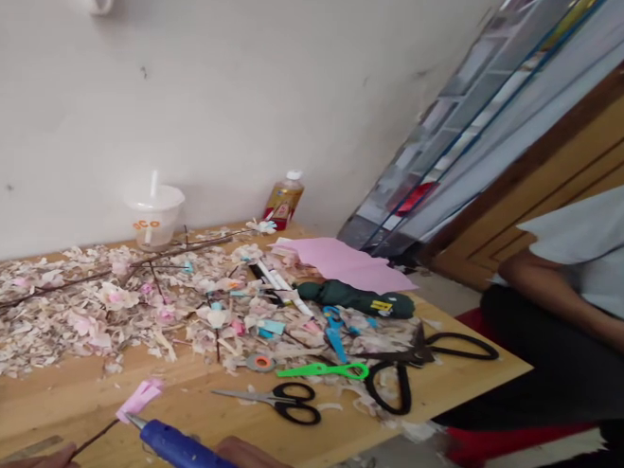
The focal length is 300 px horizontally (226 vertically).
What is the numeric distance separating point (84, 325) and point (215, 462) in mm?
288

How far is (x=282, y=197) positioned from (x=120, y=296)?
18.70 inches

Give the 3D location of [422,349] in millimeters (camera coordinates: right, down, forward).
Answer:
(156, 237, 558)

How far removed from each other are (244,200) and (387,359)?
1.625 feet

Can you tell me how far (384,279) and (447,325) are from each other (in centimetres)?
13.5

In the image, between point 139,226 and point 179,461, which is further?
point 139,226

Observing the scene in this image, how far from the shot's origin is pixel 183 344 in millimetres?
396

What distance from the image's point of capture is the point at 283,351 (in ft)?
1.48

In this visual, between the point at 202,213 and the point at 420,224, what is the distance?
1533mm

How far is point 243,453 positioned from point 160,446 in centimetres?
6.2

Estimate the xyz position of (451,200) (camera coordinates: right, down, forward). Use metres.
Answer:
(0.582, -0.189, 1.952)

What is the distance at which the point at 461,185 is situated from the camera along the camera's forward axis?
189.0 centimetres

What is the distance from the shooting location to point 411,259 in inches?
86.59

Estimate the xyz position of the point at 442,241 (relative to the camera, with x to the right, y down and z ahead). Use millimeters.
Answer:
(605, 73, 2072)

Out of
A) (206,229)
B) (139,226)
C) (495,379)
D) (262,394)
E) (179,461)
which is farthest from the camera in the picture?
(206,229)

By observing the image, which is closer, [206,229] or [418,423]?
[418,423]

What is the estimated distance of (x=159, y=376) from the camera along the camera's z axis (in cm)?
34.0

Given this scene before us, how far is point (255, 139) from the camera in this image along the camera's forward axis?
664mm

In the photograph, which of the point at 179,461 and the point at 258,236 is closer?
the point at 179,461

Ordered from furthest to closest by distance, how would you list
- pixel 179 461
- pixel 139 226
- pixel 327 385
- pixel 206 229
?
1. pixel 206 229
2. pixel 139 226
3. pixel 327 385
4. pixel 179 461

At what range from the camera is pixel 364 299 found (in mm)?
577

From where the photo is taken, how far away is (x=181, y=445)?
0.527 ft

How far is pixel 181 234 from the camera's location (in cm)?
66.4
